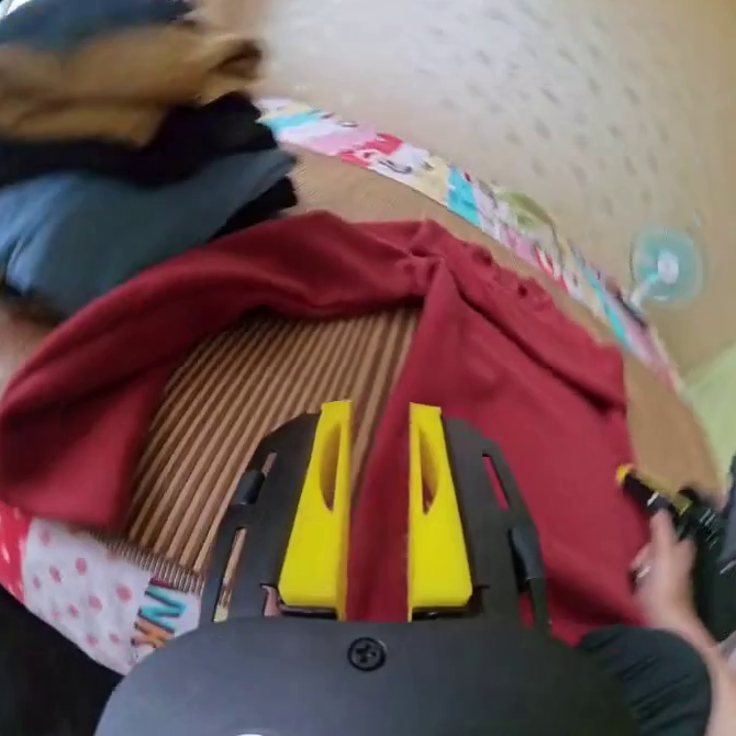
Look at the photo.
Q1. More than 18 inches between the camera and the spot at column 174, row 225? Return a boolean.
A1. false

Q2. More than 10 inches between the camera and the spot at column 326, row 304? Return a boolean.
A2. true

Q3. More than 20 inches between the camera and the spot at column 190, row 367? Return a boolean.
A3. false

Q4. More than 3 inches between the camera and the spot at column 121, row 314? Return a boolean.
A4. true

